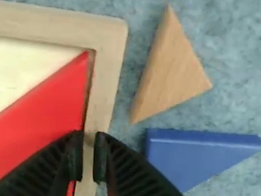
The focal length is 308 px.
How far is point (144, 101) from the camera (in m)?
0.11
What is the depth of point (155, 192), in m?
0.09
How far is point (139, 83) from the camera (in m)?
0.12
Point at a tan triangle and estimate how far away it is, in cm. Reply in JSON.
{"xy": [168, 70], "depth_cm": 10.7}
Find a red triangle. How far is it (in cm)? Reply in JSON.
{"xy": [35, 117], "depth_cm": 11.7}
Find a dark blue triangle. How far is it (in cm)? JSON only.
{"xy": [196, 153], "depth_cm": 12.5}
